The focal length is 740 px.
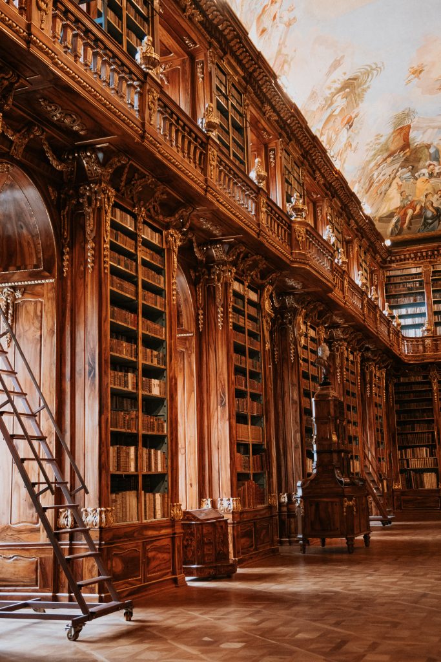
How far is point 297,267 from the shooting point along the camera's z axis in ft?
36.7

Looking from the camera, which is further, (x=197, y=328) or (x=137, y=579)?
(x=197, y=328)

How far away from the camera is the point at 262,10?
12.5 m

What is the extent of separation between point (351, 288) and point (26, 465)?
964 centimetres

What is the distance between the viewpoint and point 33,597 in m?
6.35

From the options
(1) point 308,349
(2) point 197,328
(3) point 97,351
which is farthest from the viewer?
(1) point 308,349

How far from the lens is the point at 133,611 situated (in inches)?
240

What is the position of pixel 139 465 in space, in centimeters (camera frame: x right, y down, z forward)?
(-79, 131, 725)

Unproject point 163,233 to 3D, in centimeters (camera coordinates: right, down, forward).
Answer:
(-65, -109, 836)

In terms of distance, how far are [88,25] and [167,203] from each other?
98.4 inches

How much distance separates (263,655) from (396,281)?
1862cm

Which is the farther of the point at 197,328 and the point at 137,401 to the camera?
the point at 197,328

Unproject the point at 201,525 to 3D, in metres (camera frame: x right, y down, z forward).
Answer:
(-0.21, 2.11, 8.10)

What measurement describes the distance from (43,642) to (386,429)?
16.5 metres

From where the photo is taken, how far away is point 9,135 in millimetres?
6188

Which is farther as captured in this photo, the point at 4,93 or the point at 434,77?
the point at 434,77

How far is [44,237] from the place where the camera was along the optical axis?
6.93 meters

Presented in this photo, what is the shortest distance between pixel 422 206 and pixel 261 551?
14262 mm

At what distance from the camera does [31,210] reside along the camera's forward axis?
6.93 meters

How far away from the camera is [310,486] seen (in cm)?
1034

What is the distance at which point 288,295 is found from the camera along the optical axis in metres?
12.8

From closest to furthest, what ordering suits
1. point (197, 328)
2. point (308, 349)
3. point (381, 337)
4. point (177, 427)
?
1. point (177, 427)
2. point (197, 328)
3. point (308, 349)
4. point (381, 337)

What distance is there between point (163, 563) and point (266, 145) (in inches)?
301
